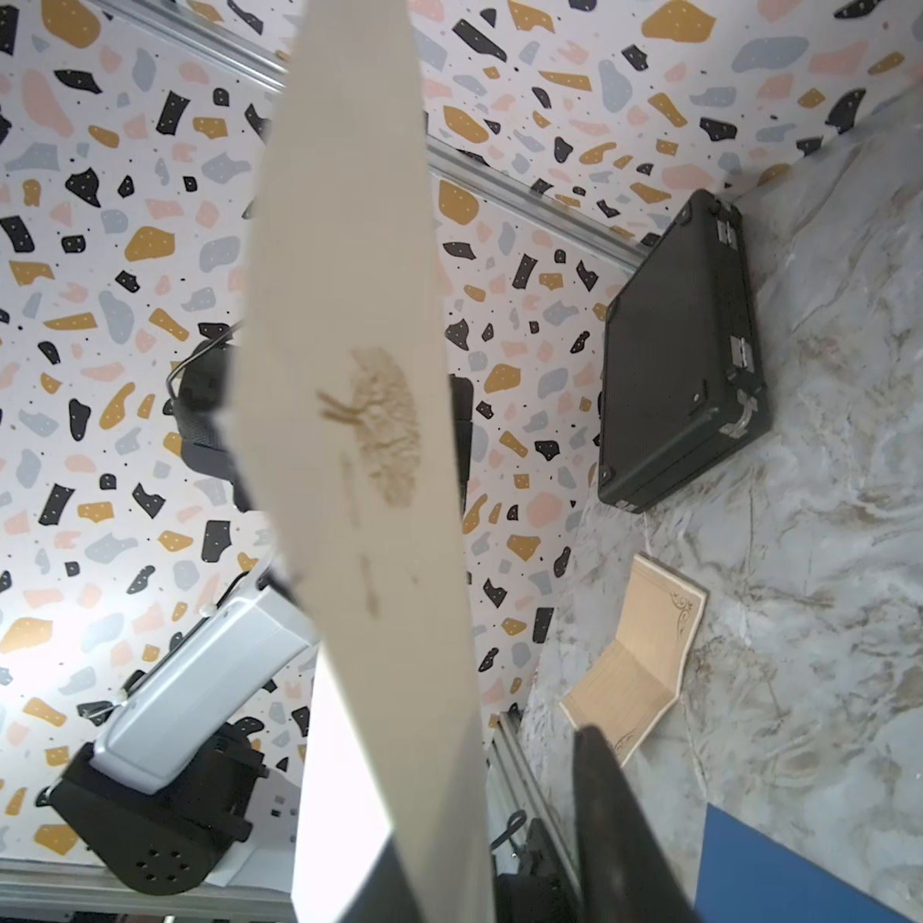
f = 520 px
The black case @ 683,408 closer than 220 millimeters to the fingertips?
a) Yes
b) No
b) No
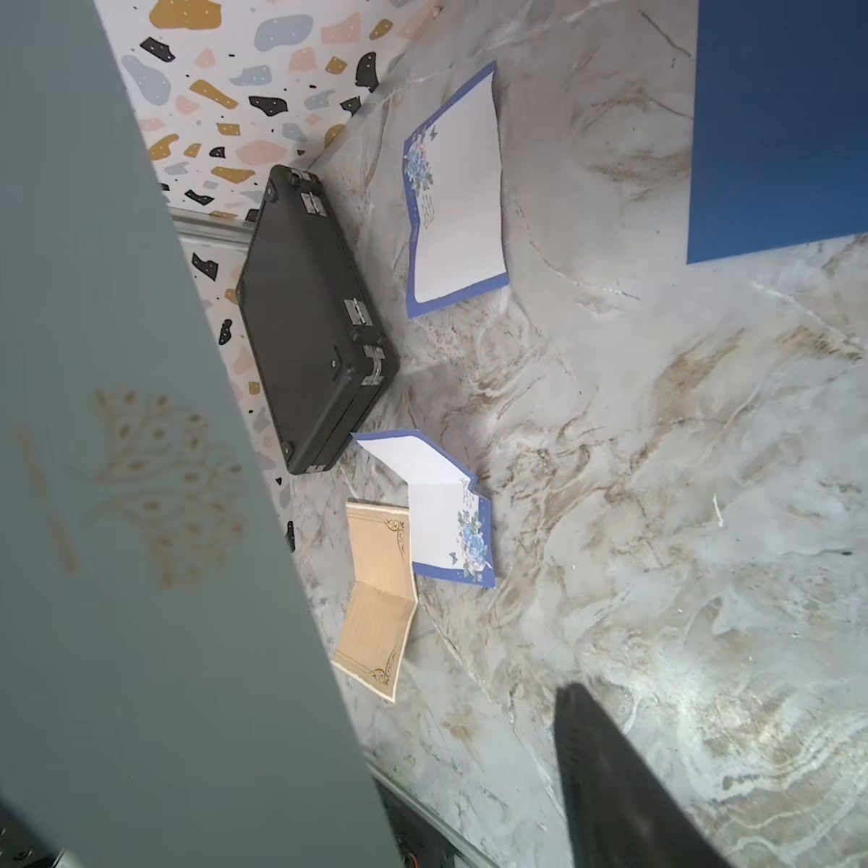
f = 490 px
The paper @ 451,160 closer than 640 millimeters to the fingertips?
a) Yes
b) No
a) Yes
